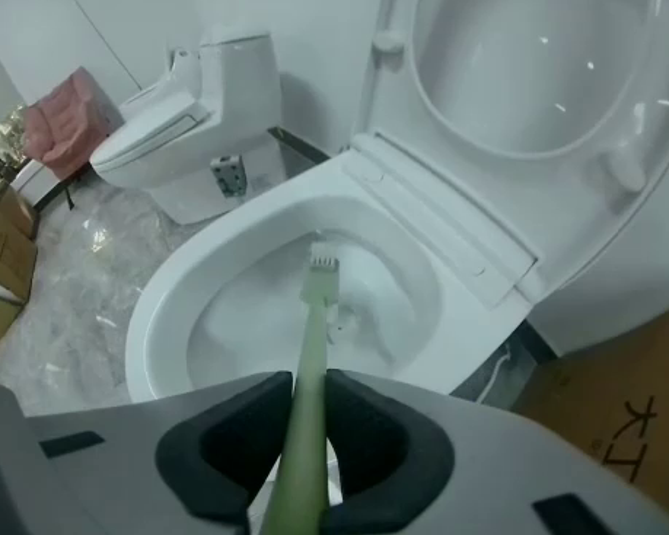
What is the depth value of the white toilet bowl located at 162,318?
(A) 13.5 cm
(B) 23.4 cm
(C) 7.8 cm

(B)

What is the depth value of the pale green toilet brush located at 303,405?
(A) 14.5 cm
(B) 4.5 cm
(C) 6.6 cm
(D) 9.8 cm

(D)

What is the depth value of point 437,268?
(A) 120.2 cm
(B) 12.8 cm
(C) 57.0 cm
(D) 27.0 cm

(D)

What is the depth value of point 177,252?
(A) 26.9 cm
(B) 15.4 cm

(A)

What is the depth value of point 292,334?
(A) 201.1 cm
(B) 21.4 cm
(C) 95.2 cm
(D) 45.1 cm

(D)

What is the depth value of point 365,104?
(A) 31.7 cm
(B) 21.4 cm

(A)

